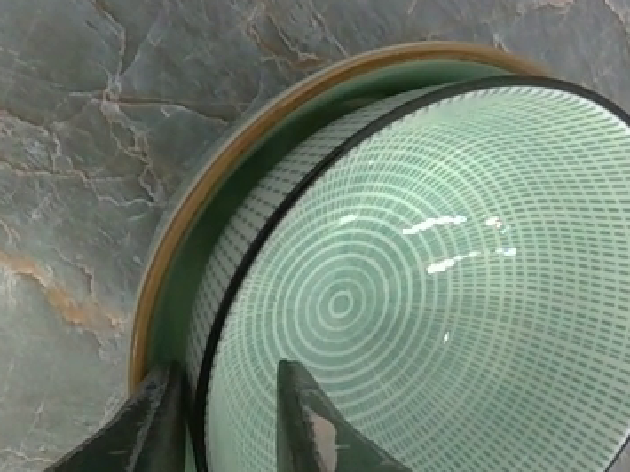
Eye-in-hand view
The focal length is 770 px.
Operator: what is distance of pixel (x=423, y=34) to the camera
Measure in centimeters. Leave out the unit.
Robot: 22
Operator: Need depth of pixel (x=499, y=15) from the camera. Measure in centimeters. Leave out the unit.
Robot: 23
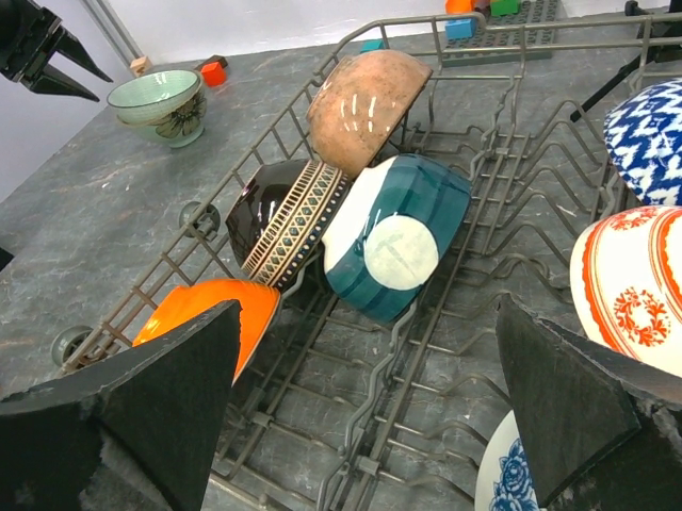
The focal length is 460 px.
Operator: what is distance of pixel (x=161, y=55) to the camera
Measure in centimeters. Leave out the unit.
Robot: 90
Operator: Need depth of pixel (x=3, y=289) from the camera. Measure in centimeters. Leave out the unit.
Robot: 54
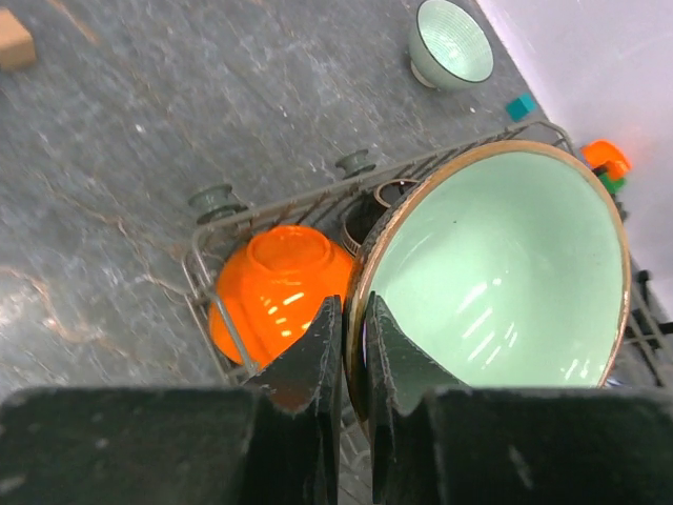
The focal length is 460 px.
Operator: what is distance of pixel (x=45, y=347) to the camera
Measure in centimeters. Leave out the unit.
Robot: 30
Operator: Need depth of pixel (x=105, y=341) from the camera. Measure in centimeters. Leave out the unit.
Robot: 31
